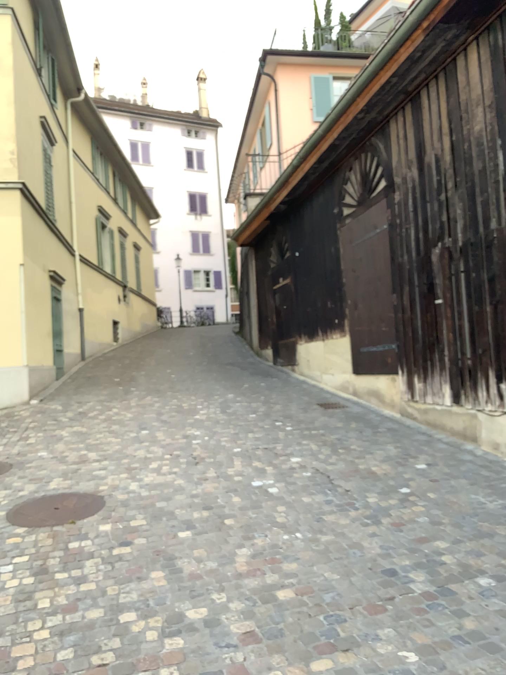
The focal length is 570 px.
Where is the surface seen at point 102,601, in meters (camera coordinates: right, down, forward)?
(-0.80, 1.41, 3.02)

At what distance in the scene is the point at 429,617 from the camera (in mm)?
2750

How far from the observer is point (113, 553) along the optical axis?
141 inches

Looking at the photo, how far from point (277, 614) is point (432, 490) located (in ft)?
7.26

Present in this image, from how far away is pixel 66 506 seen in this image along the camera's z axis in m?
4.49

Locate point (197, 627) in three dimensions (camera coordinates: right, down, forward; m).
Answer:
(-0.27, 1.41, 2.75)

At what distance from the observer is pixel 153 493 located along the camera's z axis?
4773 millimetres

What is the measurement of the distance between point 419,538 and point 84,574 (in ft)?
6.86

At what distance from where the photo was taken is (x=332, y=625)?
8.91ft

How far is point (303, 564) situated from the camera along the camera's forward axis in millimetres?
3352

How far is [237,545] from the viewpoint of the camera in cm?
365

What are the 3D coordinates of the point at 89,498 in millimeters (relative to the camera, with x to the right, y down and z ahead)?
(-1349, 1335, 4660)

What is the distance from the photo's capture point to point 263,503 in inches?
173

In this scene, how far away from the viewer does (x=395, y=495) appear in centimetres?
450
